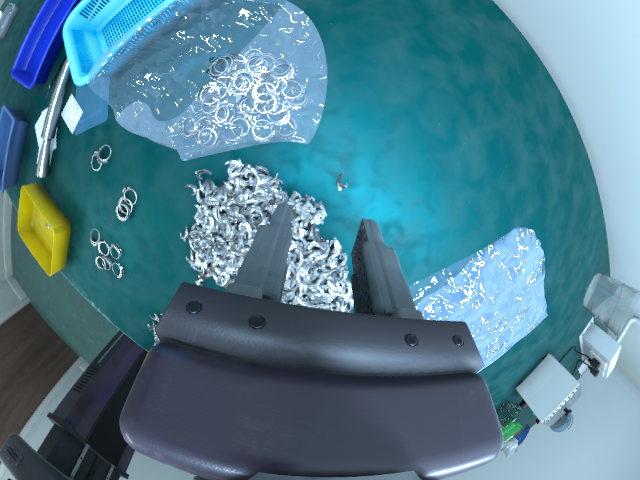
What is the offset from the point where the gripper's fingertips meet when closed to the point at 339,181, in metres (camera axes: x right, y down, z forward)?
(0.016, -0.051, 0.081)

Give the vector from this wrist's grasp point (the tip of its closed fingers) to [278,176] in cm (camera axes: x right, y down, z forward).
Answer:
(-4.3, -5.7, 7.9)

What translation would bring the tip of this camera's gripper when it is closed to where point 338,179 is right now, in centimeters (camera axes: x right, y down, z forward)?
(1.5, -5.3, 7.9)

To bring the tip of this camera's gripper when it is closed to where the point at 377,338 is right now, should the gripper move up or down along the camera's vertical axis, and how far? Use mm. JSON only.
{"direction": "down", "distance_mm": 33}

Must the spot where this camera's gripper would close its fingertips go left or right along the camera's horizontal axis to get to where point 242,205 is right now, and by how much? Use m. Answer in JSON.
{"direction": "left", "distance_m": 0.075}

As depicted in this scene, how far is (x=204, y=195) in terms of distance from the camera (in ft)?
0.763

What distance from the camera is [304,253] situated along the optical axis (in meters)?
0.241

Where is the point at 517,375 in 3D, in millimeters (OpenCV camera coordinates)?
(474, 325, 385)

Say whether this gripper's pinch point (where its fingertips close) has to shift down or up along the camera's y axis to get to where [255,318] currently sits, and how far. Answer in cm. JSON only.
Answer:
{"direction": "down", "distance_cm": 2.6}

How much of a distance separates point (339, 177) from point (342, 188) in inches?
0.44

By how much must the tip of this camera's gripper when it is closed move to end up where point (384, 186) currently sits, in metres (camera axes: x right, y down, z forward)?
(0.064, -0.049, 0.088)

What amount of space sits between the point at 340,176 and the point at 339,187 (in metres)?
0.011

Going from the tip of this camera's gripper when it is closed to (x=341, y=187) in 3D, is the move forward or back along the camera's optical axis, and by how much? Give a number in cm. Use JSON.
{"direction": "forward", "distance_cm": 8.2}

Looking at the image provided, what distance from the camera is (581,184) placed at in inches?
9.89

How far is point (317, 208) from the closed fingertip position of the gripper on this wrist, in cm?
9.5

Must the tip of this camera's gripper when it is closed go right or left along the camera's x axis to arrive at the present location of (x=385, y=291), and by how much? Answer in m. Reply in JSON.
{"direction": "right", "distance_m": 0.024}

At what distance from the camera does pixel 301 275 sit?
0.805 feet

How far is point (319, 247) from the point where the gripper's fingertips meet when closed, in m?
0.091

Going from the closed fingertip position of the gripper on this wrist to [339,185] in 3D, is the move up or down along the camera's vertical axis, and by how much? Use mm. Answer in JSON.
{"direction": "up", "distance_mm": 47}
